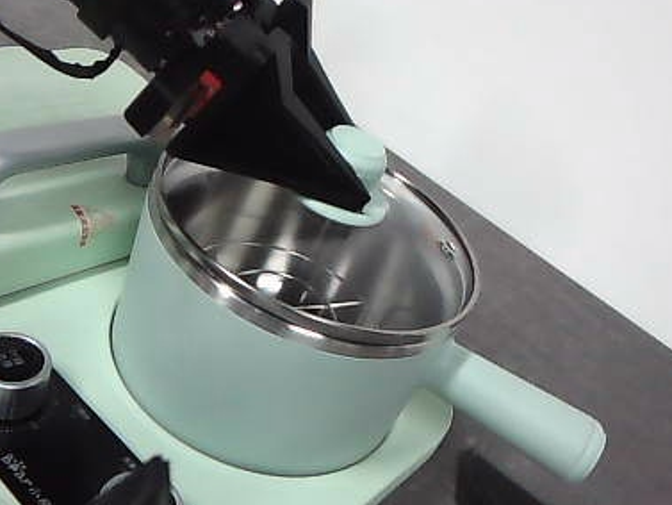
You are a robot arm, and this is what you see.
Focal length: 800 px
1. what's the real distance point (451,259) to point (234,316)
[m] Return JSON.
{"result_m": 0.120}
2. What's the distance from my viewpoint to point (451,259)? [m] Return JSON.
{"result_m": 0.382}
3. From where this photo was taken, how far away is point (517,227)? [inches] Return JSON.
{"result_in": 30.6}
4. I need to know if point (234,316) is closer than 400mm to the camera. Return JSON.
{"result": true}
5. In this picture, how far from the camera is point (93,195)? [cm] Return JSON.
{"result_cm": 40.7}
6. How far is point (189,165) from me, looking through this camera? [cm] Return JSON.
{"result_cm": 36.6}
